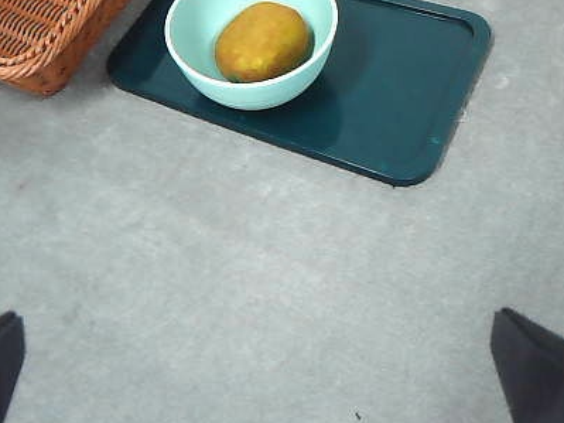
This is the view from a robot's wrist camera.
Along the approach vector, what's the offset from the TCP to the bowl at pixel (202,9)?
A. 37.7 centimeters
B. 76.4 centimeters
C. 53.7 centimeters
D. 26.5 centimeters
A
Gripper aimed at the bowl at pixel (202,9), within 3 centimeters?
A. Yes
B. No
B
